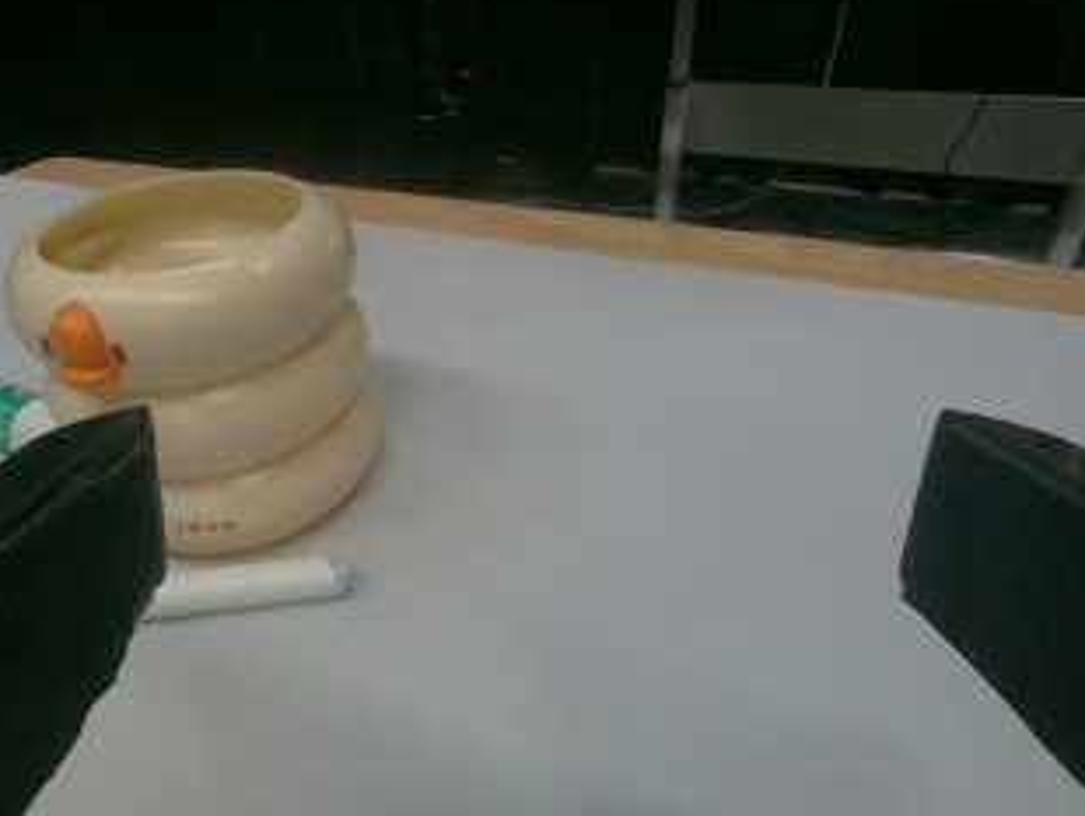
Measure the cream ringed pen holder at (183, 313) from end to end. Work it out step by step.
True size: about 12.7 cm
Edges: (156, 179), (248, 549)
Size in pixels = sqrt((248 - 156)^2 + (549 - 179)^2) = 381 px
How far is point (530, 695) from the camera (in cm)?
20.0
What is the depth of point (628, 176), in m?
1.96
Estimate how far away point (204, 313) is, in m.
0.19
